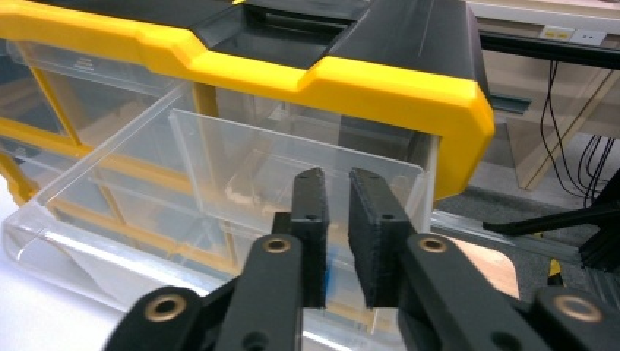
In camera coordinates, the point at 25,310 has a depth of 35.7 centimetres.
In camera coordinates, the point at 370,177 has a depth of 9.4 centimetres.
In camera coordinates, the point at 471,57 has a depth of 13.8 centimetres.
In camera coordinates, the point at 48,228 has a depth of 7.4 centimetres.
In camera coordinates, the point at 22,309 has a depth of 35.8 centimetres.
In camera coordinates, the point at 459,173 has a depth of 12.7 centimetres.
